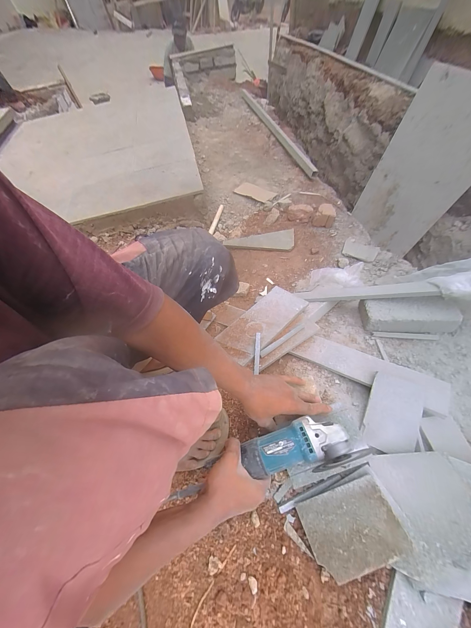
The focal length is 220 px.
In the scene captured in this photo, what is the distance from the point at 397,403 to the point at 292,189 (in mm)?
1089

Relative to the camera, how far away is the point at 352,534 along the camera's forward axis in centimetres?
36.6

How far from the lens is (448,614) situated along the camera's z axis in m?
0.33

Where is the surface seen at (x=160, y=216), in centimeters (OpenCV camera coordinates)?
(-33.5, -43.6, 97.6)

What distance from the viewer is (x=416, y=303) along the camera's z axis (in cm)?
57.6

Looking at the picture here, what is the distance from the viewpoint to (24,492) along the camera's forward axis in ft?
0.29

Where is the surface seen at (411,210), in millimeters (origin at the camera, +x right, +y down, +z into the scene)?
(1060, -626, 1322)

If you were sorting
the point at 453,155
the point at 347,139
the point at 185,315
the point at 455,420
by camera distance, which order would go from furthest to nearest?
the point at 347,139 → the point at 453,155 → the point at 455,420 → the point at 185,315

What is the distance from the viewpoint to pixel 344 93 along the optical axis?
1.77m

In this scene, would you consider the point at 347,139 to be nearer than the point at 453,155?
No

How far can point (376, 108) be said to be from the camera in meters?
1.51

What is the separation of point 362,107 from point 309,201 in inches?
47.16

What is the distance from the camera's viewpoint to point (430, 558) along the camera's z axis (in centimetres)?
34.0

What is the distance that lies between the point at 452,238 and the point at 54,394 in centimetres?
169.3

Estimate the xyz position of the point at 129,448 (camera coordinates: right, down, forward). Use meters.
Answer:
(-0.055, 0.069, 0.113)

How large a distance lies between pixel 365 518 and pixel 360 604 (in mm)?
122

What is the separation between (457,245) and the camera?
1150 mm

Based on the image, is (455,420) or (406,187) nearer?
(455,420)

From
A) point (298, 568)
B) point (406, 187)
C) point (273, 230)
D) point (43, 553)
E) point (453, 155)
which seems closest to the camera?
point (43, 553)

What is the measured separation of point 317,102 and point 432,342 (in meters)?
2.59

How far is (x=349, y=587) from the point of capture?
36.6 cm

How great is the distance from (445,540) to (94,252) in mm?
661

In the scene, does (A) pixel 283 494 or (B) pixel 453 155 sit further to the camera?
(B) pixel 453 155
